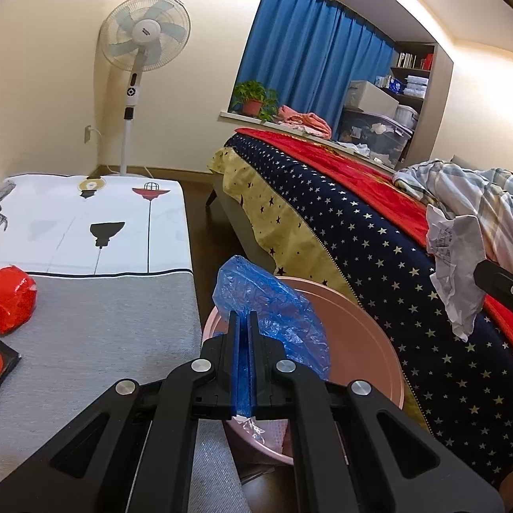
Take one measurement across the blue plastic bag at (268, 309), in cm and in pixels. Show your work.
Physical size: about 7.4 cm
Endpoints: (217, 278), (327, 345)
Apparent size = sqrt((327 - 217)^2 + (345 - 278)^2) = 129 px
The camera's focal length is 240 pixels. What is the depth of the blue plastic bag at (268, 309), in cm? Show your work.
Depth = focal length * physical size / apparent size = 240 * 7.4 / 129 = 13.8 cm
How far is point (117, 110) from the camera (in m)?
1.112
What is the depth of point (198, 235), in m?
1.078
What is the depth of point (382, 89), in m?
1.889
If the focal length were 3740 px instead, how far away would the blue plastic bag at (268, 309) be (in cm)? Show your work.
Depth = focal length * physical size / apparent size = 3740 * 7.4 / 129 = 214.5 cm
